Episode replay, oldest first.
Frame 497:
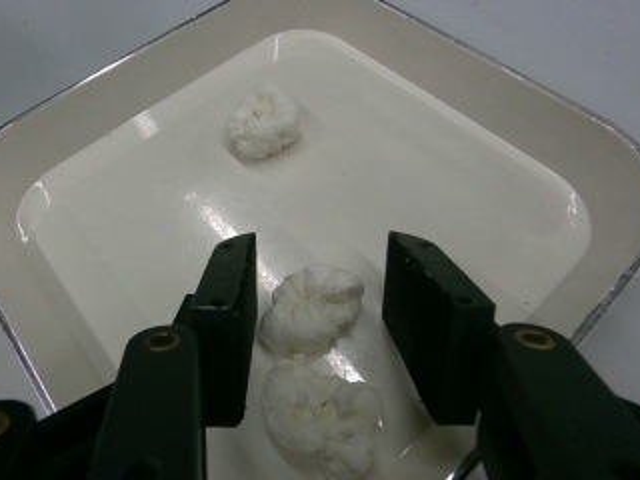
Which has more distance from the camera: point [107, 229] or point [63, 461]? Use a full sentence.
Between point [107, 229] and point [63, 461], the one that lies farther from the camera is point [107, 229].
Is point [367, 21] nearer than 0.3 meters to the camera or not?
yes
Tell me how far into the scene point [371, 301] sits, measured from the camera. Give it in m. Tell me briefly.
Looking through the camera, point [371, 301] is about 0.114 meters away.
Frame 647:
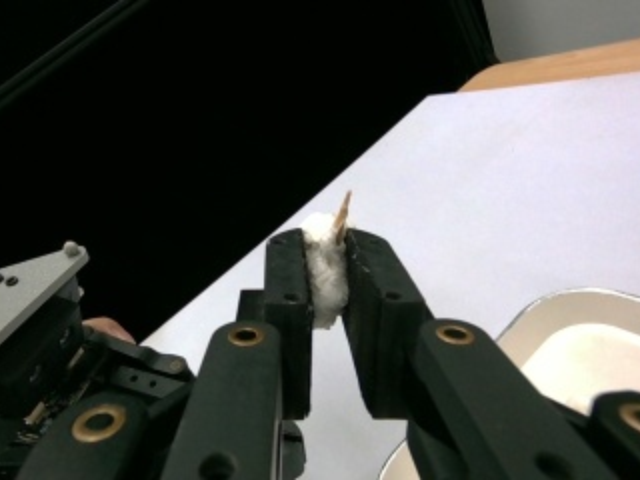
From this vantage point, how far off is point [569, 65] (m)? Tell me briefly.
The depth of point [569, 65] is 0.466 meters.
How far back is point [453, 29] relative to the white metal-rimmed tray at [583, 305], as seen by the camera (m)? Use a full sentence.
In this image, point [453, 29] is behind the white metal-rimmed tray at [583, 305] by roughly 1.136 meters.
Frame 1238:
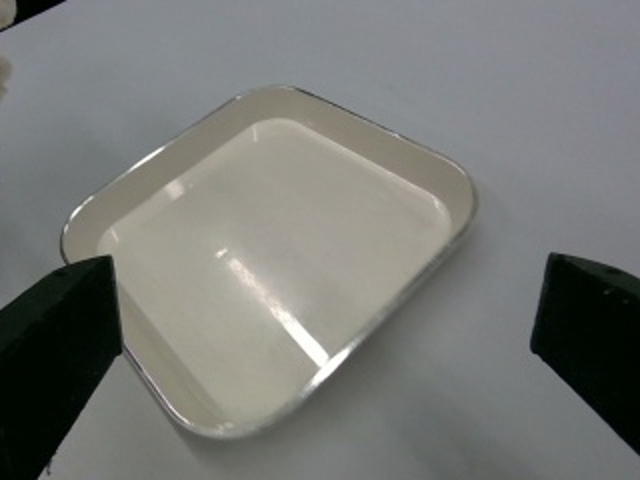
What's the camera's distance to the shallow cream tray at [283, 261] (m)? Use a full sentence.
The shallow cream tray at [283, 261] appears at a camera distance of 0.191 meters.
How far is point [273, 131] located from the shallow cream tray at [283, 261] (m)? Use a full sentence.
Taking depth into account, point [273, 131] and the shallow cream tray at [283, 261] are 0.093 meters apart.
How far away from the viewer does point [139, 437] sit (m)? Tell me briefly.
The range from the camera to point [139, 437] is 0.154 meters.
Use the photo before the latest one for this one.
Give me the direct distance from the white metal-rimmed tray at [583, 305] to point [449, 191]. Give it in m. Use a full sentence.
The actual distance between the white metal-rimmed tray at [583, 305] and point [449, 191] is close to 0.181 meters.
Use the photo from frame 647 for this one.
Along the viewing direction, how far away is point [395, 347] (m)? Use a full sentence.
The estimated depth of point [395, 347] from the camera is 0.078 meters.
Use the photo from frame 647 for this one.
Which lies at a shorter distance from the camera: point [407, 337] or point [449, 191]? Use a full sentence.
Point [407, 337] and point [449, 191] differ in depth, and the closer of them is point [407, 337].
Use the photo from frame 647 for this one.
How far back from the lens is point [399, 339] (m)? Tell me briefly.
Point [399, 339] lies at roughly 0.078 meters from the camera.
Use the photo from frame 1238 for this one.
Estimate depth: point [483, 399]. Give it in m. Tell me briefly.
The photo places point [483, 399] at a depth of 0.150 meters.
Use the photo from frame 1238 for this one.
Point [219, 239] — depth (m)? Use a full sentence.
As far as I can tell, point [219, 239] is 0.204 meters from the camera.
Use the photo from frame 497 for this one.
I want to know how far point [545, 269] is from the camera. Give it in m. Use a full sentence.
The distance from the camera to point [545, 269] comes out to 0.118 meters.
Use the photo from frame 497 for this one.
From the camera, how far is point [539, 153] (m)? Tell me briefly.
The camera is separated from point [539, 153] by 0.135 meters.
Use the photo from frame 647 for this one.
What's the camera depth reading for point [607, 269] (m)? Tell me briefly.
The distance from the camera to point [607, 269] is 0.239 meters.
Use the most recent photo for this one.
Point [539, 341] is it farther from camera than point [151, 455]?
no
